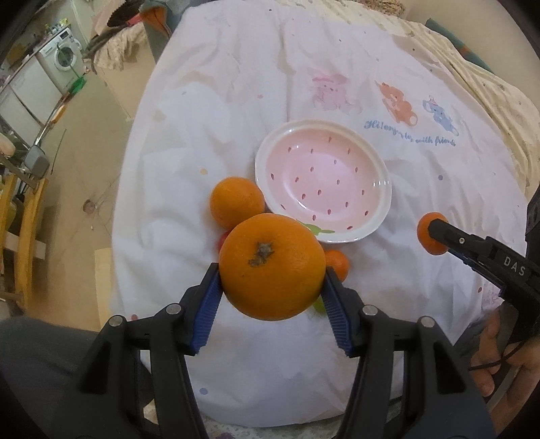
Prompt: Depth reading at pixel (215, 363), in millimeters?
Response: Approximately 181 mm.

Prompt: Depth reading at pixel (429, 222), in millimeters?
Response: Approximately 155 mm.

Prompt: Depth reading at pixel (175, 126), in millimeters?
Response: Approximately 275 mm.

